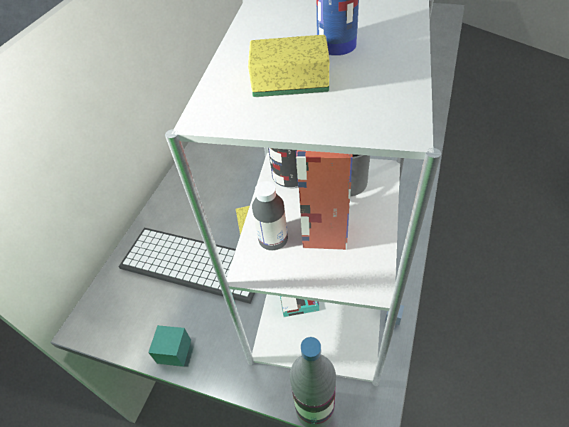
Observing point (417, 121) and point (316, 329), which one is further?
point (316, 329)

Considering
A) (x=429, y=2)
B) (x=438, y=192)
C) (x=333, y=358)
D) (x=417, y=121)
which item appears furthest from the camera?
(x=438, y=192)

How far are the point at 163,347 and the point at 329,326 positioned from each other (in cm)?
35.5

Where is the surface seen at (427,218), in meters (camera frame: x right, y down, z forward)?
(0.373, 0.014, 1.137)

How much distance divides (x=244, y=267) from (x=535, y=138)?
2151mm

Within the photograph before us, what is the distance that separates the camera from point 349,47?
1.707ft

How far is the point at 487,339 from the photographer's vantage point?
1614mm

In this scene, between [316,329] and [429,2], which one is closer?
[429,2]

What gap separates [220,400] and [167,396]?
31.25 inches

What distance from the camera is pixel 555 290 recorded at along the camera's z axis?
1718 mm

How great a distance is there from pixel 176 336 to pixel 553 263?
1605 mm

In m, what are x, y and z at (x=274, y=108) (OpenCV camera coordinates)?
(-0.011, -0.112, 0.466)

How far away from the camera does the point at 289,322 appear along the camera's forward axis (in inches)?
38.08

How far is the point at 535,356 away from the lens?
5.121 feet

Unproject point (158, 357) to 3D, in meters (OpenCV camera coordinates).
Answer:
(-0.263, 0.300, 0.907)

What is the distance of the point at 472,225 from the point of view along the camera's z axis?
1949 mm

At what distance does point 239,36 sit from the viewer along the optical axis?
0.571 metres

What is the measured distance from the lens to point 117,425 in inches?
59.60

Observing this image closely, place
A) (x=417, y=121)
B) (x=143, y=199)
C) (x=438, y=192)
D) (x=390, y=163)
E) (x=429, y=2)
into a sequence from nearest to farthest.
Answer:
(x=417, y=121) < (x=429, y=2) < (x=390, y=163) < (x=143, y=199) < (x=438, y=192)

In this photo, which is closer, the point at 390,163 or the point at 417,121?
the point at 417,121

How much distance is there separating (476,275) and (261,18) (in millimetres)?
1537

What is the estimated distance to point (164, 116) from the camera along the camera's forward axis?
4.318 ft

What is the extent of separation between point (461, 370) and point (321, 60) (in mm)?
1439
